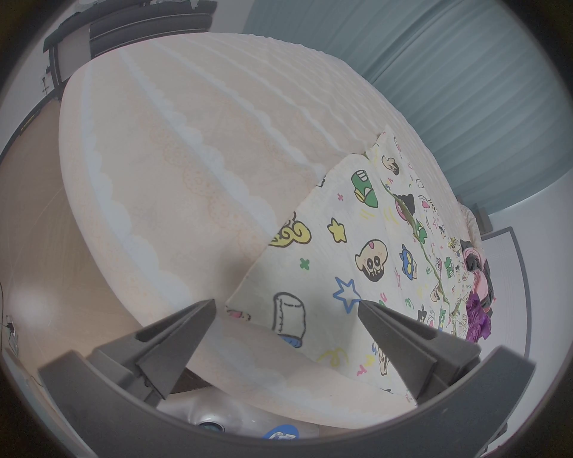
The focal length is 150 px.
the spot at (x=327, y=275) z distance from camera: 0.10 metres.
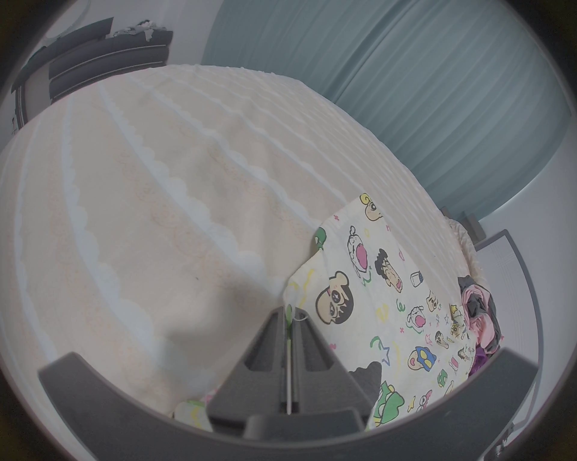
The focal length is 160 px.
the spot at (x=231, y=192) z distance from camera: 0.13 metres.
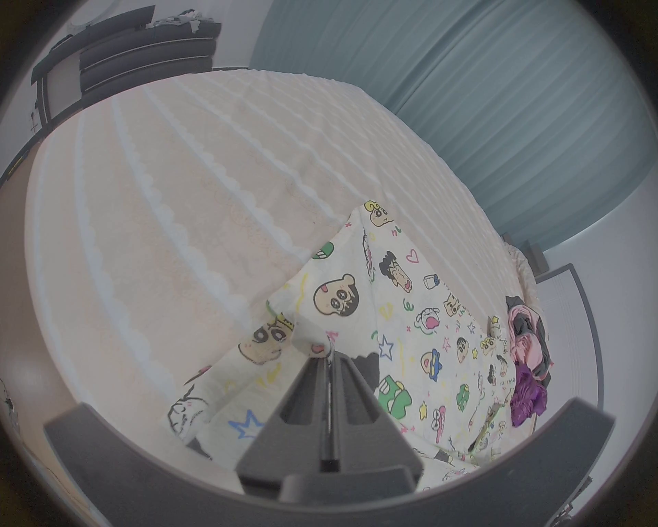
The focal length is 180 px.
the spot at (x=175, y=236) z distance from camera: 0.13 metres.
